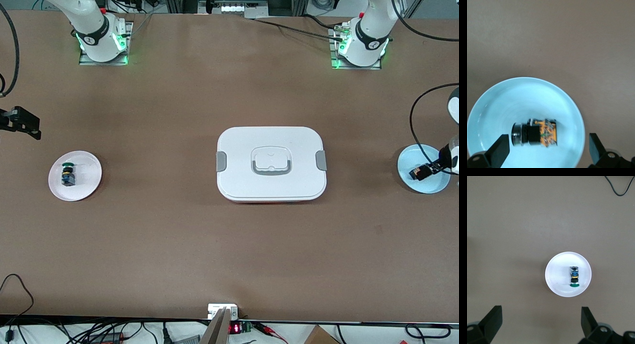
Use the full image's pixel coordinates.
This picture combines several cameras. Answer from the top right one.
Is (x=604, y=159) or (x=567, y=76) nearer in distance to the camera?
(x=604, y=159)

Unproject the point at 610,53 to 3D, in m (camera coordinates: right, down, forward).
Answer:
(0.100, -0.051, 0.221)

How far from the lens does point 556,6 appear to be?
0.733 feet

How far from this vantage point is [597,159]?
112mm

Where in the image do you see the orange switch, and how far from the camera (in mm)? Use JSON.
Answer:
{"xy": [535, 132], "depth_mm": 204}

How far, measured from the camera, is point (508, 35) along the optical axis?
0.230 m

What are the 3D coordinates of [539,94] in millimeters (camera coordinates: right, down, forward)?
(-20, 17, 228)

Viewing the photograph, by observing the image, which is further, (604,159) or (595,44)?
(595,44)

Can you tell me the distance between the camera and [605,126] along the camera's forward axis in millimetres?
227

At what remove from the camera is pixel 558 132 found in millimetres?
228

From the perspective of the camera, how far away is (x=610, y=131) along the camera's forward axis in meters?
0.227

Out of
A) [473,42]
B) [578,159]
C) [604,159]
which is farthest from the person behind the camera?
[473,42]

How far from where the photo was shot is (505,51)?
9.12 inches

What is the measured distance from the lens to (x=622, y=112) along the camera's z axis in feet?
0.736

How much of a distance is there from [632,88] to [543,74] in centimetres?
15.2

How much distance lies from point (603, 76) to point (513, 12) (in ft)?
0.603

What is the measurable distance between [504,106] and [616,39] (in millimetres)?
219

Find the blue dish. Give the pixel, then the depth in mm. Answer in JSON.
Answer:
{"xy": [484, 105], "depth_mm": 230}

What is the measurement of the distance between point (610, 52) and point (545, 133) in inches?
6.55
